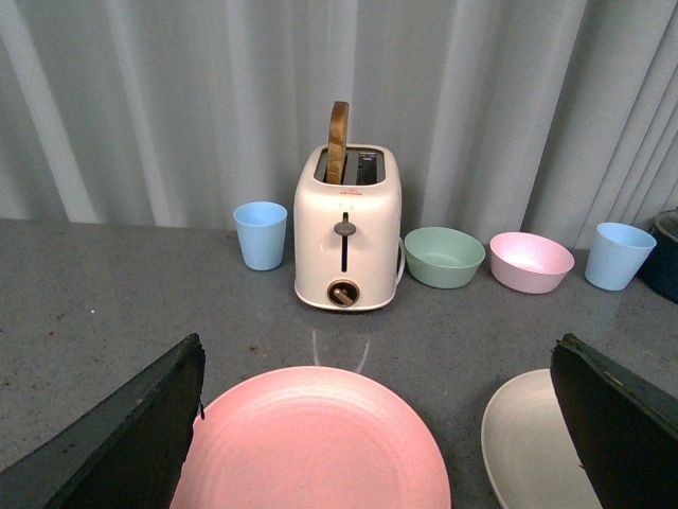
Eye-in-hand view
Wrist camera view: which way, up or down, to aim the gripper at the pink plate at x=313, y=439?
Down
Left or right of the gripper: the pink plate at x=313, y=439?
Left
distance from camera to the pink plate at x=313, y=439?
39.5 cm
